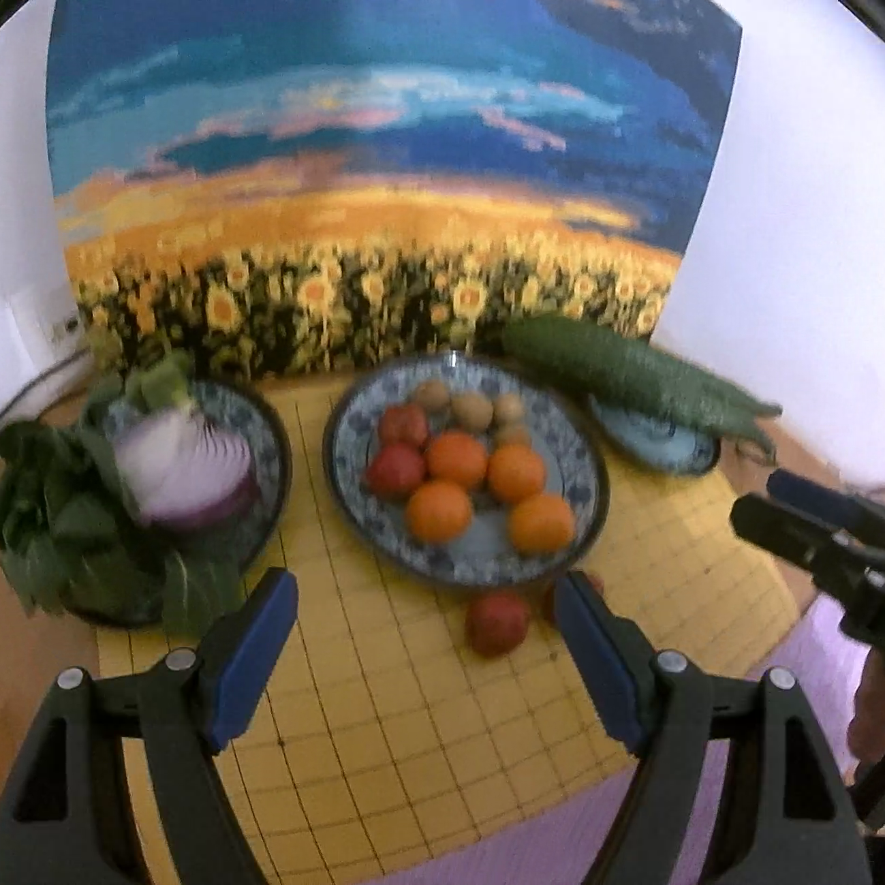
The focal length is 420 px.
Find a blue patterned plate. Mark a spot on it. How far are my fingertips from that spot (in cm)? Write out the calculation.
Where the fingertips would meet: pixel (421, 573), depth ≈ 13.1 cm
Blue patterned plate: pixel (480, 561), depth ≈ 21.5 cm
Ahead = object depth - fingertip depth = 21.5 - 13.1 = 8.4 cm
Right of the fingertips ≈ 3.1 cm
Down from the fingertips ≈ 1.6 cm
Straight-line distance = √(ahead² + right² + down²) = √(8.4² + 3.1² + 1.6²) = 9.1 cm
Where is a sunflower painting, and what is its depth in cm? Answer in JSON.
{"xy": [279, 195], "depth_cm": 19.2}
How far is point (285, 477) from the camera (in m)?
0.214
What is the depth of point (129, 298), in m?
0.199
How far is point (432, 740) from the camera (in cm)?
16.3
